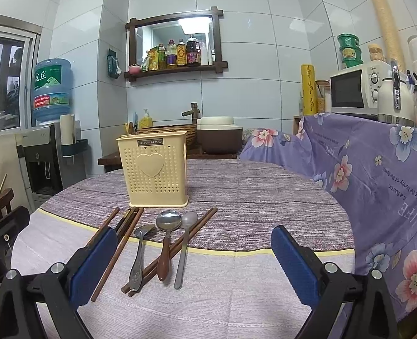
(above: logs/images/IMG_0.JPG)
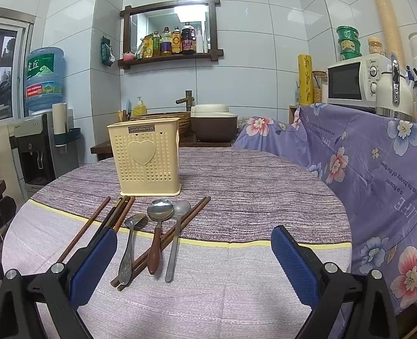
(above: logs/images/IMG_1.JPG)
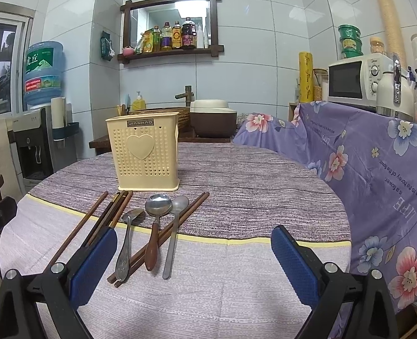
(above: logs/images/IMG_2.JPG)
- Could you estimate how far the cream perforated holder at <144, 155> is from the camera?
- 13.9 in.
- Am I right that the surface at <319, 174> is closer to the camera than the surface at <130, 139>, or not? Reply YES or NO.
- NO.
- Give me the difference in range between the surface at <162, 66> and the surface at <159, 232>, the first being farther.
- 37.6 in.
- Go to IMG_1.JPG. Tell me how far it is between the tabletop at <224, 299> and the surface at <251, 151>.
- 23.3 in.
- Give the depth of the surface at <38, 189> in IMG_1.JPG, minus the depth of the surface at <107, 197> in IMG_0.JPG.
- 13.6 in.
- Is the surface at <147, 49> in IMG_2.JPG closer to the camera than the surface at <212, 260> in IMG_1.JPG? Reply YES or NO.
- NO.
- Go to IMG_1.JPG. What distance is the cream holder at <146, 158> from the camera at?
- 14.1 in.
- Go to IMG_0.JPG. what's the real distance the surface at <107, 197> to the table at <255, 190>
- 15.0 in.
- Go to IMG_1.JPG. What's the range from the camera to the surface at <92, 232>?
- 10.2 in.
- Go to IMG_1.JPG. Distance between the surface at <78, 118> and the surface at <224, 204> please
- 42.7 in.
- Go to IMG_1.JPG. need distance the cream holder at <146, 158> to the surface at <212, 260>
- 9.0 in.
